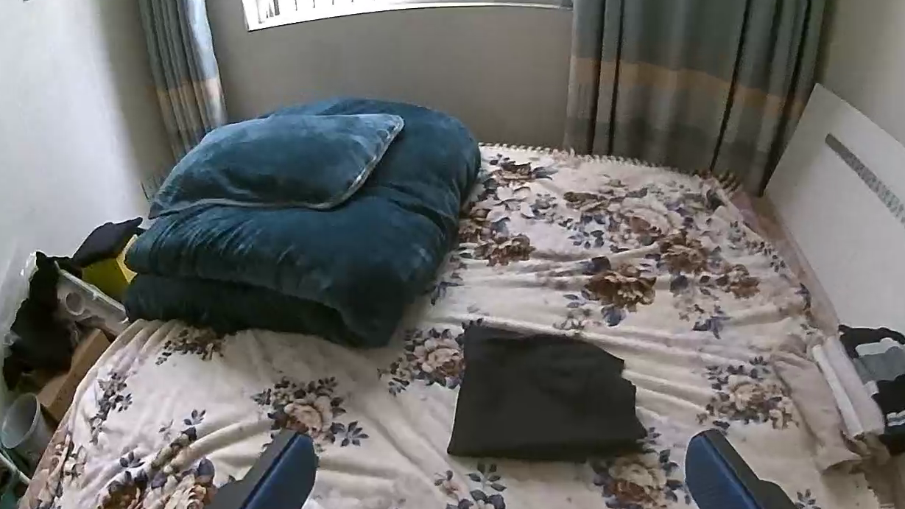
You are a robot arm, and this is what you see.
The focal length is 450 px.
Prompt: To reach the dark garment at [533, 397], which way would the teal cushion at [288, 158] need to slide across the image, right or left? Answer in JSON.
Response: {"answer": "right"}

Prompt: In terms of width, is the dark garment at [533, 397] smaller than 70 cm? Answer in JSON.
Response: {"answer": true}

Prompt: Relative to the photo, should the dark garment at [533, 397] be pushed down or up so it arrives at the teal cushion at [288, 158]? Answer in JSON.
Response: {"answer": "up"}

